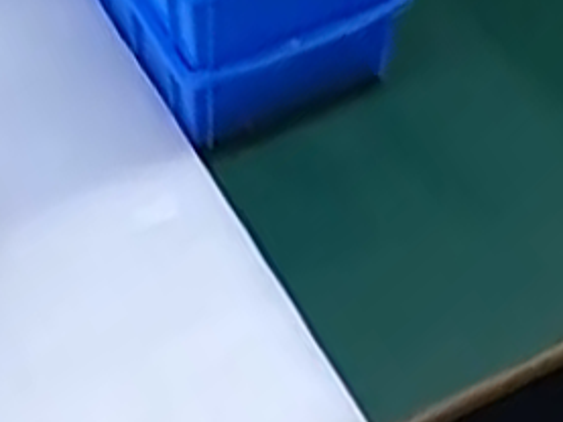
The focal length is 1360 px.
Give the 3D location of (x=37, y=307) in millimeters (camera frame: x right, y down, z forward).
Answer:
(-113, 45, 626)

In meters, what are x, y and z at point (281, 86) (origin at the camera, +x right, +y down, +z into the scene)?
(0.000, -0.062, 0.675)

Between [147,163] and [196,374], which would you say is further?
[147,163]

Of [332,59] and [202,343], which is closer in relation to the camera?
[202,343]

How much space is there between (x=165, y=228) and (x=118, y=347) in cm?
6.5

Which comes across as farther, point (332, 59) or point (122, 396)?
point (332, 59)

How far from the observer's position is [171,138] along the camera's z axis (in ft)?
2.217

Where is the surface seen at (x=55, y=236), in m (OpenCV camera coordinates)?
(-0.108, 0.012, 0.646)

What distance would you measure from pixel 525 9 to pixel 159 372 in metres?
0.311

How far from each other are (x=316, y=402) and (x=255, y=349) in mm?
39

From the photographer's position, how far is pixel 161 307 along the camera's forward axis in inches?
24.60

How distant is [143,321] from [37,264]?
0.060 m

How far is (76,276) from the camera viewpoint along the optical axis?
0.634 meters

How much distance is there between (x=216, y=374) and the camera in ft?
1.983

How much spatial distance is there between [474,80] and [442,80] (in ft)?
0.057

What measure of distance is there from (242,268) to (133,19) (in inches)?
6.17

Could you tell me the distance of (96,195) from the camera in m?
0.656

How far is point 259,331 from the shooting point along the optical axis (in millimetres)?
616

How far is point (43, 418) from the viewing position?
0.594 meters

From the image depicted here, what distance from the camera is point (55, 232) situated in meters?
0.647

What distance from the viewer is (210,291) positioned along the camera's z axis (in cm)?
62.8
